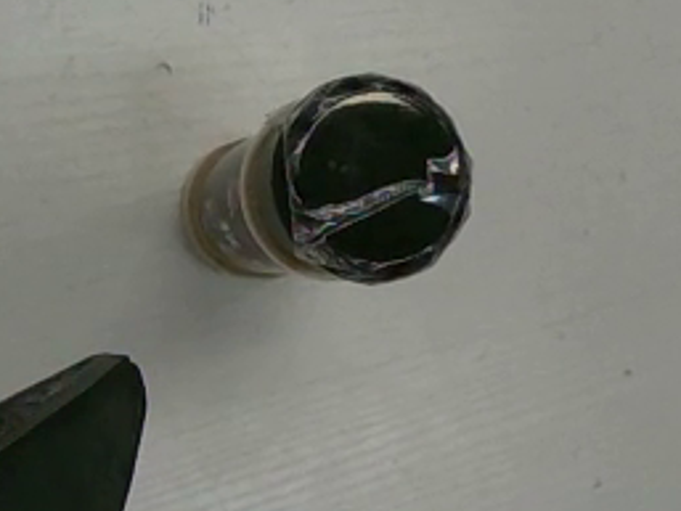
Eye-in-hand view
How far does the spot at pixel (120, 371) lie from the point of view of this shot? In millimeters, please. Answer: 149 millimeters.
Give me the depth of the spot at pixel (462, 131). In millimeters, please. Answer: 323 millimeters.
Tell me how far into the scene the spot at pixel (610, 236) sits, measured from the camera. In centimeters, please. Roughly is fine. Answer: 34 centimeters.
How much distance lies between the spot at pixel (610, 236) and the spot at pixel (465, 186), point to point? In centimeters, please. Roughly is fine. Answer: 14 centimeters.
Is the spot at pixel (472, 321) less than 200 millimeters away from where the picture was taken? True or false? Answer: False.
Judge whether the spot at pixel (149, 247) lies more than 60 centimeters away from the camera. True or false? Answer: False.
